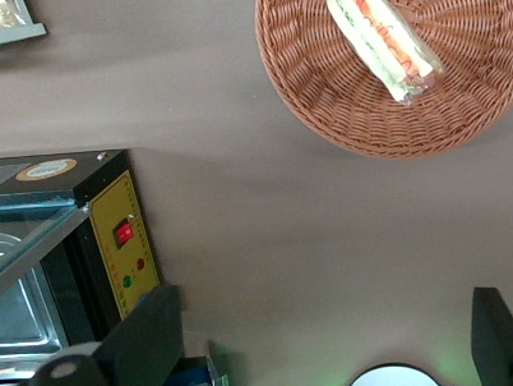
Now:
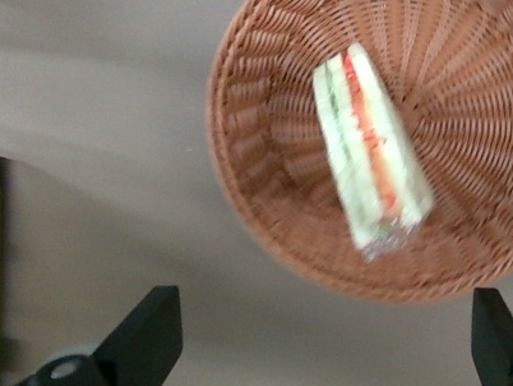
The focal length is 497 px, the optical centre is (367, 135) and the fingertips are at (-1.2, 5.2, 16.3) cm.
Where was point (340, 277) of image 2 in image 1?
[394, 146]
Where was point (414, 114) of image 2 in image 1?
[408, 9]
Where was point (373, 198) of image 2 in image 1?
[396, 65]
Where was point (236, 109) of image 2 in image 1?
[281, 48]
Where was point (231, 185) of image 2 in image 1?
[295, 104]
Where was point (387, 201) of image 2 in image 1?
[406, 65]
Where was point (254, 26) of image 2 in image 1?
out of view
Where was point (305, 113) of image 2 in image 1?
[330, 37]
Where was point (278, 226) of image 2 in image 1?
[338, 125]
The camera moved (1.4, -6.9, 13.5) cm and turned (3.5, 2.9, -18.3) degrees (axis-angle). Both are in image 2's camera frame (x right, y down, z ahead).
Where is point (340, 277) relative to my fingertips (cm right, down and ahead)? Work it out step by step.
In image 1: (394, 146)
Lens distortion: small
With the camera's turn undone = (394, 146) rotated by (-3.5, -2.9, 18.3) degrees = (360, 180)
Parallax in y = 180 - 277 = -97 px
Pixels from centre = 180 - 135 = 45 px
Depth = (focal length * move down - pixels from centre * move ahead) / parallax = (497 * (-6.9) - 45 * 13.5) / (-97) = (-3429.3 - 607.5) / (-97) = -4036.8 / (-97) = 41.6 cm
Right of the camera = (x - centre x) * depth / focal length = (340 - 367) * 41.6 / 497 = -2.3 cm
Down from the camera = (y - centre y) * depth / focal length = (277 - 135) * 41.6 / 497 = 11.9 cm
From the fingertips = (right, down, depth) - fingertips = (-2.3, 11.9, 41.6) - (-1.2, 5.2, 16.3) = (-1.1, 6.7, 25.3) cm
Between the fingers? no
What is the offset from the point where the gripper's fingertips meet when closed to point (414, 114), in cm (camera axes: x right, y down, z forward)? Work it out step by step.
In image 1: (408, 9)
Lens distortion: small
With the camera's turn undone = (408, 9) rotated by (-3.5, -2.9, 18.3) degrees = (415, 56)
Parallax in y = 56 - 114 = -58 px
Pixels from centre = 56 - 135 = -79 px
Depth = (focal length * move down - pixels from centre * move ahead) / parallax = (497 * (-6.9) - (-79) * 13.5) / (-58) = (-3429.3 - (-1066.5)) / (-58) = -2362.8 / (-58) = 40.7 cm
Right of the camera = (x - centre x) * depth / focal length = (414 - 367) * 40.7 / 497 = 3.8 cm
Down from the camera = (y - centre y) * depth / focal length = (114 - 135) * 40.7 / 497 = -1.7 cm
From the fingertips = (right, down, depth) - fingertips = (3.8, -1.7, 40.7) - (-1.2, 5.2, 16.3) = (5.0, -6.9, 24.4) cm
Between the fingers? no
